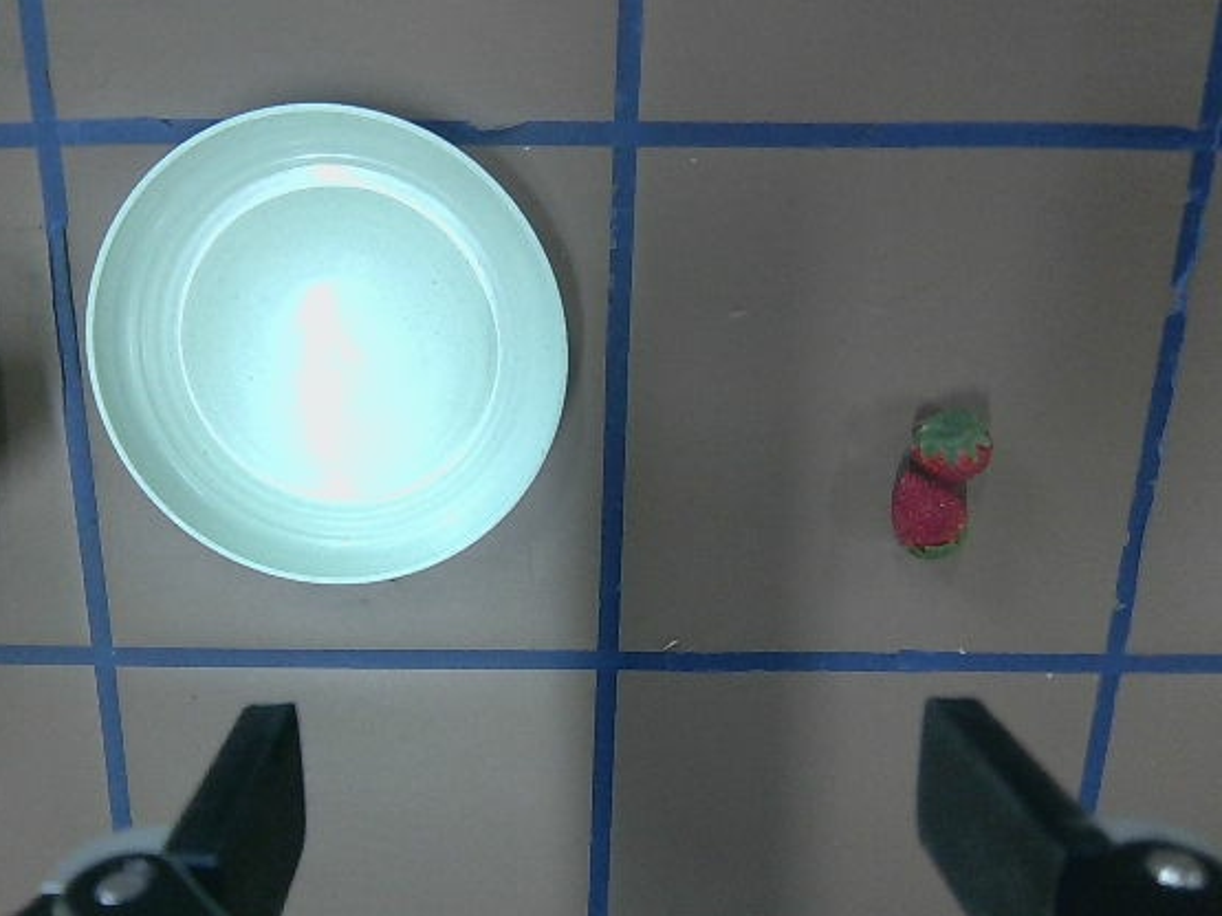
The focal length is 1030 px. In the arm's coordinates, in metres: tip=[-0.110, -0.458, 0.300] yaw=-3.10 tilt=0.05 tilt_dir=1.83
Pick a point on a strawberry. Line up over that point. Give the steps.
Strawberry: pixel (950, 448)
Where the gripper would land: (569, 387)
Offset right in the picture ≈ 0.159 m
Offset up in the picture ≈ -0.025 m
Picture right, in the arm's axes = (cos(yaw), sin(yaw)) = (cos(-3.10), sin(-3.10)) = (-0.999, -0.042)
Picture up, in the arm's axes = (-sin(yaw), cos(yaw)) = (0.042, -0.999)
Move = offset right × picture right + offset up × picture up = 0.159 × (-0.999, -0.042) + (-0.025) × (0.042, -0.999) = (-0.160, 0.018) m
Goal = tip + move = (-0.110, -0.458) + (-0.160, 0.018) = (-0.270, -0.440) m
Distance to move = √((-0.160)² + 0.018²) = 0.161 m
Already lined up (within 0.02 m)? 0.161 ≥ 0.02, so no
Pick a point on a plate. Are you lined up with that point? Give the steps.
Plate: pixel (329, 322)
Where the gripper would land: (569, 387)
Offset right in the picture ≈ -0.102 m
Offset up in the picture ≈ 0.031 m
Picture right, in the arm's axes = (cos(yaw), sin(yaw)) = (cos(-3.10), sin(-3.10)) = (-0.999, -0.042)
Picture up, in the arm's axes = (-sin(yaw), cos(yaw)) = (0.042, -0.999)
Move = offset right × picture right + offset up × picture up = -0.102 × (-0.999, -0.042) + 0.031 × (0.042, -0.999) = (0.103, -0.027) m
Goal = tip + move = (-0.110, -0.458) + (0.103, -0.027) = (-0.007, -0.485) m
Distance to move = √(0.103² + (-0.027)²) = 0.106 m
Lined up (within 0.02 m)? 0.106 ≥ 0.02, so no
